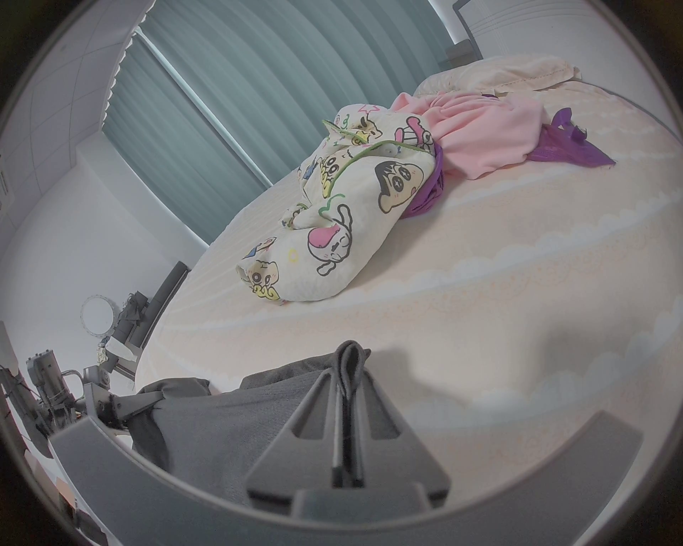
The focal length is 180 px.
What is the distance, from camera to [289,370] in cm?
12.4

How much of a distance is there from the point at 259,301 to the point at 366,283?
146mm

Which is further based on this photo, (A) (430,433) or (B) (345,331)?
(B) (345,331)

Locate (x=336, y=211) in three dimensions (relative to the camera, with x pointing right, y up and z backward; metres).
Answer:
(-0.003, 0.039, -0.113)

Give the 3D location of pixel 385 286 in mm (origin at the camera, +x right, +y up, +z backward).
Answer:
(32, -9, -130)

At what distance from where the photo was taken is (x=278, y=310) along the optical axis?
184 millimetres

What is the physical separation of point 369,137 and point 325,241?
4.42 inches

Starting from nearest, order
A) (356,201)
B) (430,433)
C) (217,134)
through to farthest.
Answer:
(430,433)
(356,201)
(217,134)

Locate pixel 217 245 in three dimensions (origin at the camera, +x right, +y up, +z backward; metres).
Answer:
(-0.682, 0.158, -0.901)

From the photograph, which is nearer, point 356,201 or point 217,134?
point 356,201

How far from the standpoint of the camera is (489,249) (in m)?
0.099

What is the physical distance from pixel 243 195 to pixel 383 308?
2.040m

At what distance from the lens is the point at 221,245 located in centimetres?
77.8

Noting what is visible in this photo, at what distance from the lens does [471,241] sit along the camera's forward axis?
0.110 m

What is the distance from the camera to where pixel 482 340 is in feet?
0.243

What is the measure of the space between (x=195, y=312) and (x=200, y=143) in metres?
1.831

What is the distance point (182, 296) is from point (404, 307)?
3.129 ft

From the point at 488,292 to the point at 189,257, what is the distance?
2981mm

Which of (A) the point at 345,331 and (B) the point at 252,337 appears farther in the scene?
(B) the point at 252,337

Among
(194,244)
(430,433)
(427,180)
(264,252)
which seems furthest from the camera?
(194,244)

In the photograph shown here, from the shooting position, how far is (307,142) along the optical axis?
1.235 metres

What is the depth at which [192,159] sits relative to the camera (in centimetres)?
134.7

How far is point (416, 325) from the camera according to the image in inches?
3.92
